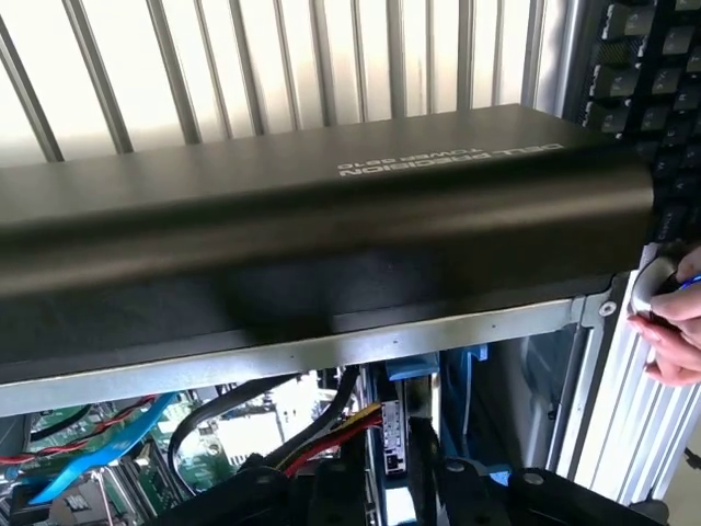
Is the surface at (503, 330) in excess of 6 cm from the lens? yes
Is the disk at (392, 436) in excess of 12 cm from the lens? yes
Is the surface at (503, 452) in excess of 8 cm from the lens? yes
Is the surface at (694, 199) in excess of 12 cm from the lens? yes
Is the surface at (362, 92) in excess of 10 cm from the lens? yes
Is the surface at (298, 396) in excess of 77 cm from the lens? no
